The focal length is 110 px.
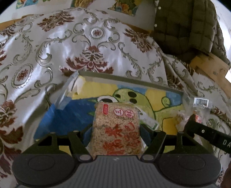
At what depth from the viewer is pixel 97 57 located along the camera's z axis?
324 mm

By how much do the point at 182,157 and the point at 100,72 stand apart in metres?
0.28

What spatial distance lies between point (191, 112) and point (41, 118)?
0.39 m

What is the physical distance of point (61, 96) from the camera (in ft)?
0.67

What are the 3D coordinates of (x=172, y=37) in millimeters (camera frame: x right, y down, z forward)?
(332, -375, 500)

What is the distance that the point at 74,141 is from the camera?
3.11 inches

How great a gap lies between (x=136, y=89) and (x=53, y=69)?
243 millimetres

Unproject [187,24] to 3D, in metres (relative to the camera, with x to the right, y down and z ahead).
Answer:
(0.404, -0.433, 0.391)

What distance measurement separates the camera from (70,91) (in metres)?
0.23

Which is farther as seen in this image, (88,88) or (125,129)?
(88,88)

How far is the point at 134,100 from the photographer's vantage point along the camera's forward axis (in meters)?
0.28

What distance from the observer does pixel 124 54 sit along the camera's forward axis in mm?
374

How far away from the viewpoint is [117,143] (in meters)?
0.12

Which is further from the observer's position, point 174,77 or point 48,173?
point 174,77

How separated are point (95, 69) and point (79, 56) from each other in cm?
6.9

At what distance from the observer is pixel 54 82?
0.782ft

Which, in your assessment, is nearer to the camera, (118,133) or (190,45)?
(118,133)
